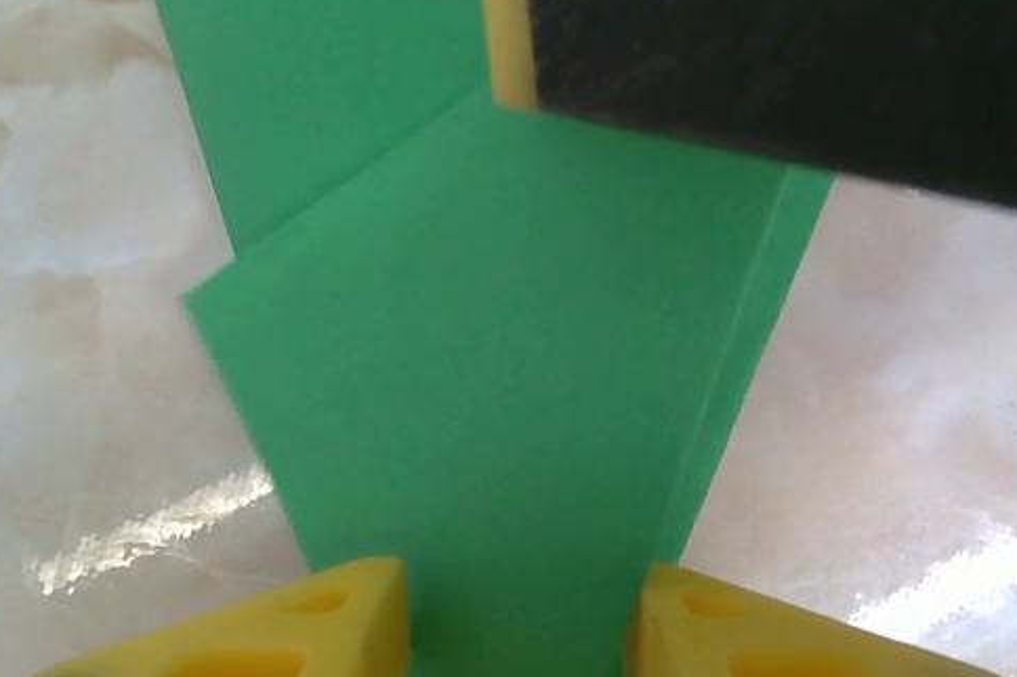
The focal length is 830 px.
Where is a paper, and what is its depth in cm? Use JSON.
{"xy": [484, 375], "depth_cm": 10.3}
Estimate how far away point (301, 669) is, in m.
0.068
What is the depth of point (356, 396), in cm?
10.8
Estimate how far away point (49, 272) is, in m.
0.117
